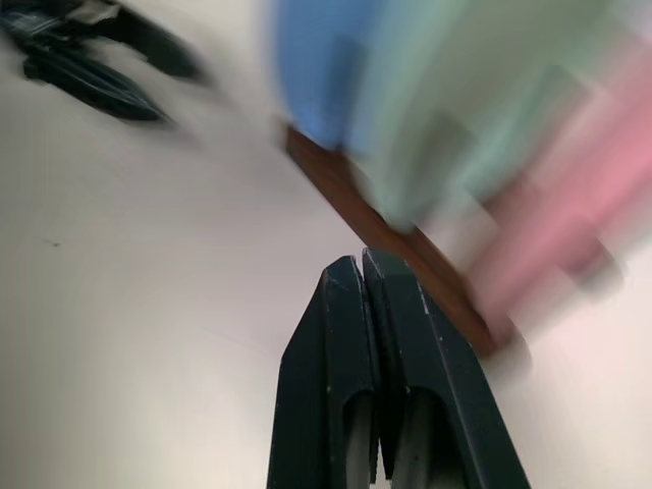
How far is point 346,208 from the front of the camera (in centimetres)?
25.2

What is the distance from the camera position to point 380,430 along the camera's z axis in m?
0.065

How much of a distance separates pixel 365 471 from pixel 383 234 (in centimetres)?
18.6

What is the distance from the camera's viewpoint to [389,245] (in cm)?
23.9

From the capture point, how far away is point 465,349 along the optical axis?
0.064 metres

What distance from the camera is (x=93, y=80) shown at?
224 millimetres

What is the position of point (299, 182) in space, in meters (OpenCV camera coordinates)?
(-0.015, -0.043, 0.285)

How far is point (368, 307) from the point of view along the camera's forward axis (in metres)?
0.075

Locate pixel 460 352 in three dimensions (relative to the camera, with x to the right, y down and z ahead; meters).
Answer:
(0.022, 0.017, 0.063)

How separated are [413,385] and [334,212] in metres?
0.220

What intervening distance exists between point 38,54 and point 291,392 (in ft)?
0.831

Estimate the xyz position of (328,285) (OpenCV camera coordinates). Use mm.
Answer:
(1, 8, 75)

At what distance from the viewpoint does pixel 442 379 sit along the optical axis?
0.058 m

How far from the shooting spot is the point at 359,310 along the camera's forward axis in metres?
0.069

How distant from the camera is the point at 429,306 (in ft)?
0.229

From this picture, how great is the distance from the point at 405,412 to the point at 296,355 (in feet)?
0.061

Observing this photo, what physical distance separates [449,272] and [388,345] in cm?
18.2
